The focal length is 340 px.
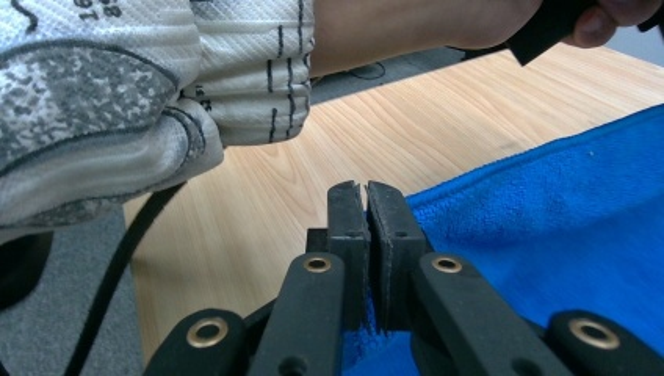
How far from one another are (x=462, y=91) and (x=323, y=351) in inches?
15.16

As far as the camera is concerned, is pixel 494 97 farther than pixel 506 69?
No

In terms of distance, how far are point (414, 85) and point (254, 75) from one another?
0.301 meters

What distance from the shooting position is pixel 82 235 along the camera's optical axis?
101.0 cm

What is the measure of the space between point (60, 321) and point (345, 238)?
3.440ft

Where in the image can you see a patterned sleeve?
(118, 94)

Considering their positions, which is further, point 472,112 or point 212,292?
point 472,112

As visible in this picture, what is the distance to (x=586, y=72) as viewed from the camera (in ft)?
1.334

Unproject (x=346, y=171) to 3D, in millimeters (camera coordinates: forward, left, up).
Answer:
(288, -13, 14)

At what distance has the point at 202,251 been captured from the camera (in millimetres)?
232

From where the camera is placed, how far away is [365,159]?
299mm

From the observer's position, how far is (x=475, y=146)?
0.308m

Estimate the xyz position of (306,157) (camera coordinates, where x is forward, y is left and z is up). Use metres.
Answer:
(0.303, 0.022, 0.027)

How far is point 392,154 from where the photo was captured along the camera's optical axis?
0.302 metres

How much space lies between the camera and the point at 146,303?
0.674ft

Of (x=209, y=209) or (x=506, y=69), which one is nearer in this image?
(x=209, y=209)

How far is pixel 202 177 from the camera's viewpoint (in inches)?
11.24

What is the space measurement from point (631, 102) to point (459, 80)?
0.175 metres

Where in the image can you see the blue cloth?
(547,204)
